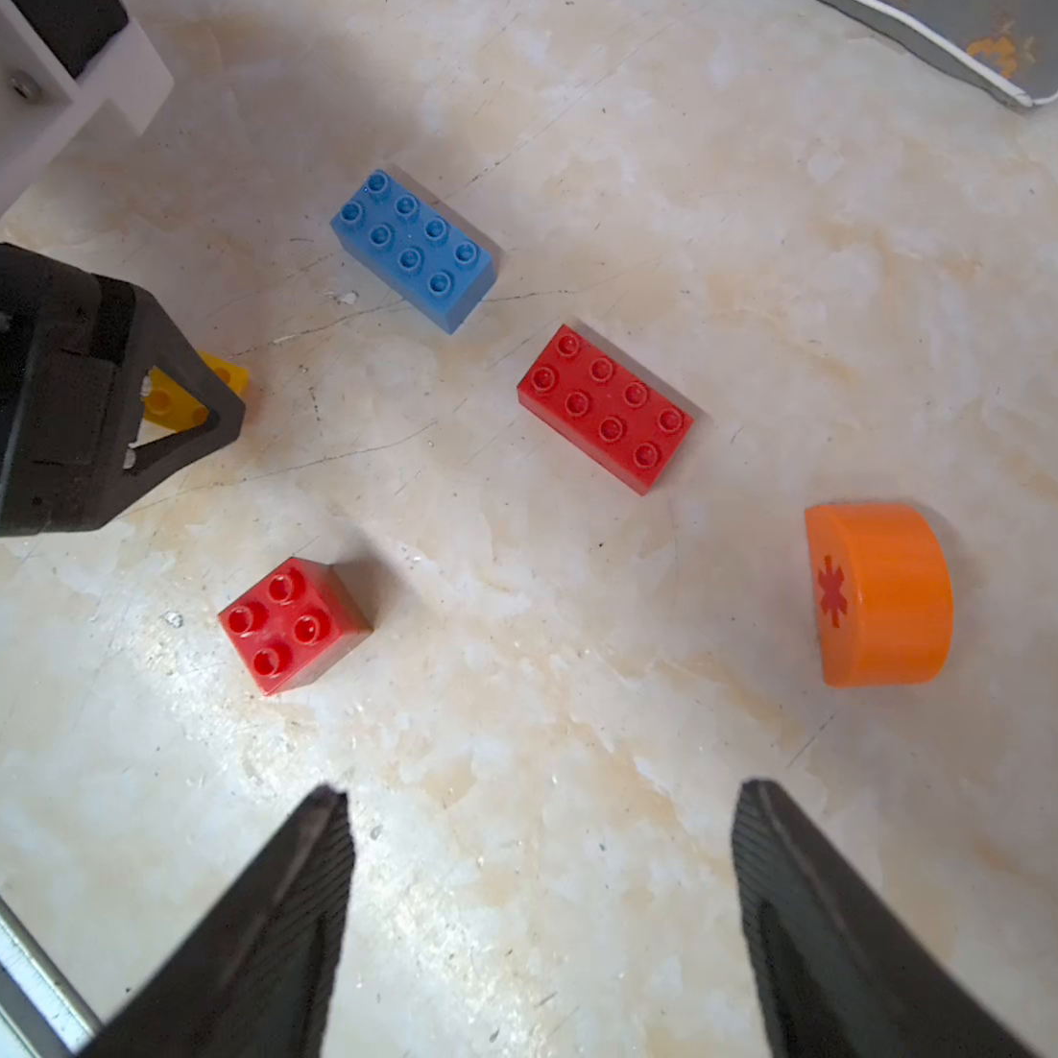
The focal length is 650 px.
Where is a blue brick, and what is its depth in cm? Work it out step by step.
Location: (423, 255)
Edges: (352, 198), (478, 301)
Size in the image = sqrt((478 - 352)**2 + (301 - 198)**2) = 163 px
Real size ~ 6.5 cm
Distance from the camera = focal length * real size / size in the image = 650 * 6.5 / 163 = 25.9 cm
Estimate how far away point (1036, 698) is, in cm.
24.8
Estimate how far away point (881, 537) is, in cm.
23.0
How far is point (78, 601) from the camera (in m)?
0.262
